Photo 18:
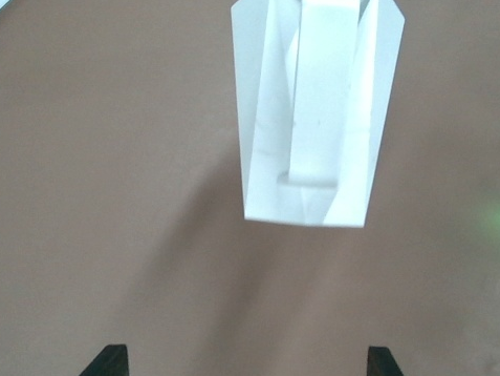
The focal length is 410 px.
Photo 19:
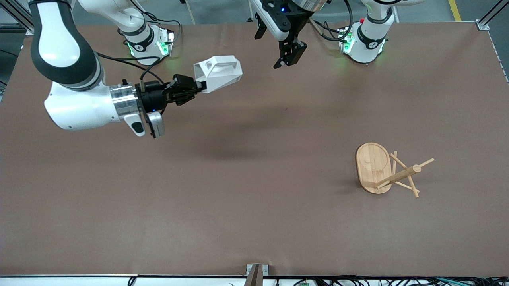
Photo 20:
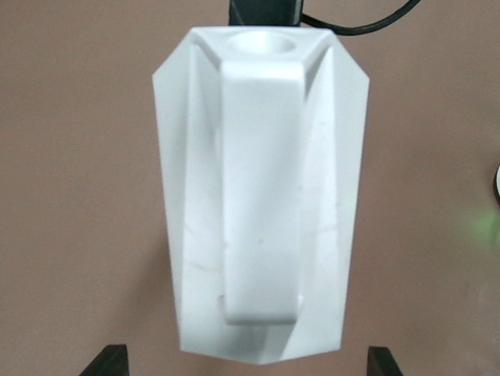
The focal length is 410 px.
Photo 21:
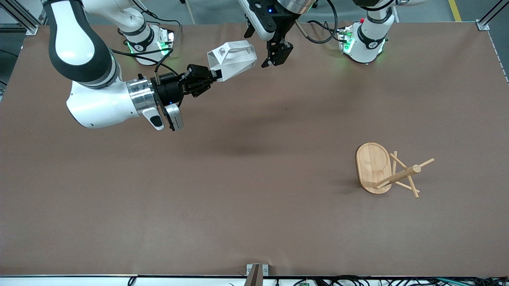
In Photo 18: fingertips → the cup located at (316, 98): 6 inches.
